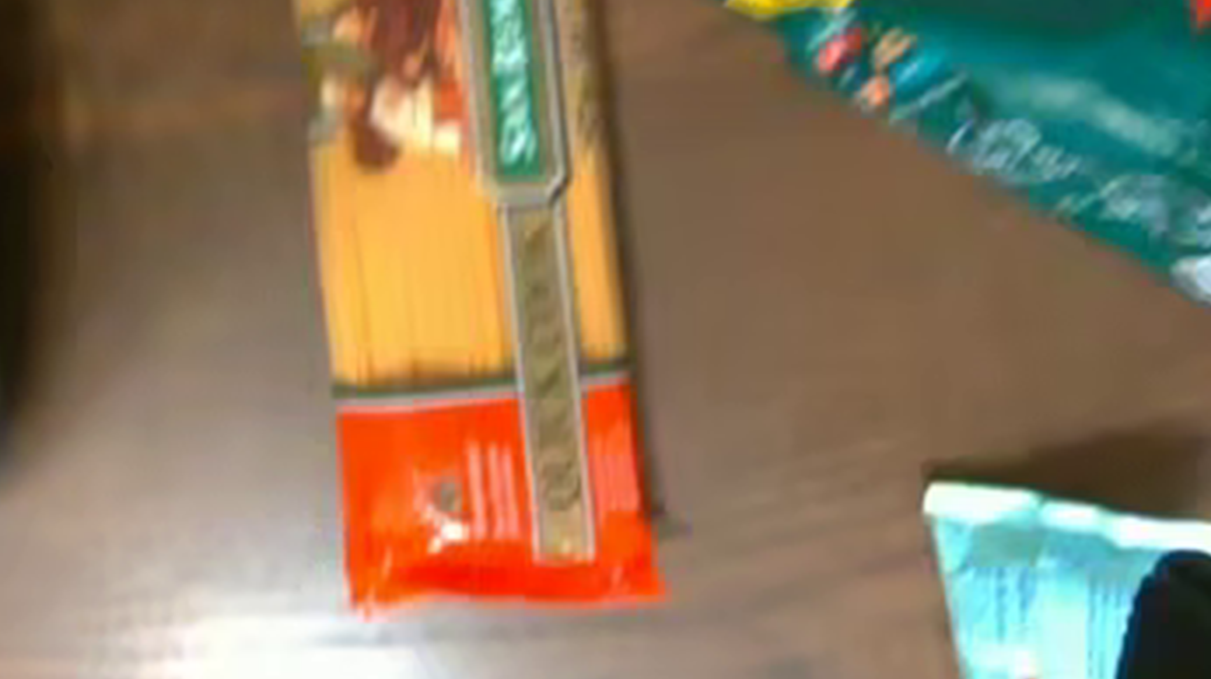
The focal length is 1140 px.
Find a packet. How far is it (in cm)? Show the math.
Location: (491, 477)
Endpoints: (317, 120), (599, 94)
Size in the image = sqrt((599 - 317)^2 + (120 - 94)^2) = 283 px
Physical size ≈ 8.0 cm
Depth = focal length * physical size / size in the image = 1140 * 8.0 / 283 = 32.2 cm
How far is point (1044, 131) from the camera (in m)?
0.278
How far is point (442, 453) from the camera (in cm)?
31.5
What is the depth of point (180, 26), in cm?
35.3
